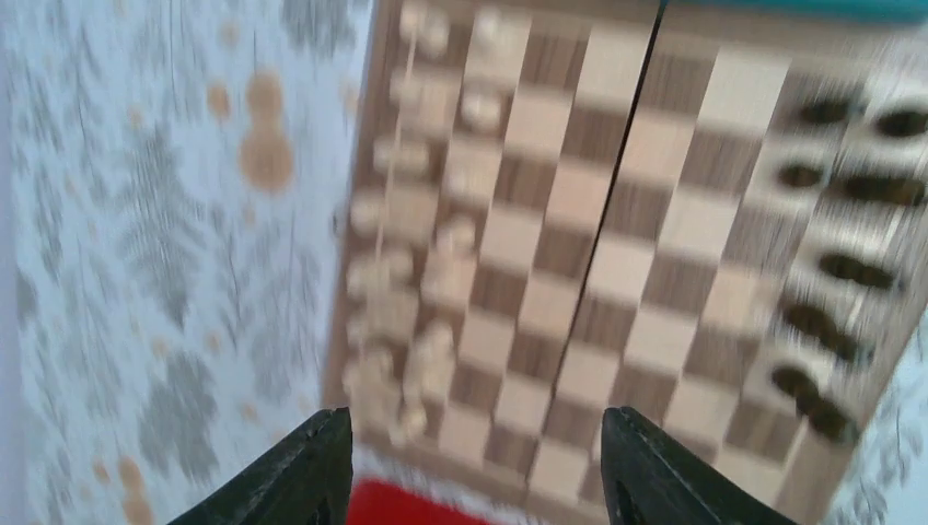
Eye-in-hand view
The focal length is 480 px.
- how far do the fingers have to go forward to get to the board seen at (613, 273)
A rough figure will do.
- 15 cm along the approach axis.
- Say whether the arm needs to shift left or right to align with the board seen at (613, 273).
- right
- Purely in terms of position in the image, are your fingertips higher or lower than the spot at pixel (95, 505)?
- In the image, the fingertips appear higher than the spot at pixel (95, 505).
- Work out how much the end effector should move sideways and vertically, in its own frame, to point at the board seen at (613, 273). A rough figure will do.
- The gripper should go 7 cm to the right and 4 cm down.
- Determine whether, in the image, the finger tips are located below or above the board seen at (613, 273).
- In the image, the finger tips are below the board seen at (613, 273).
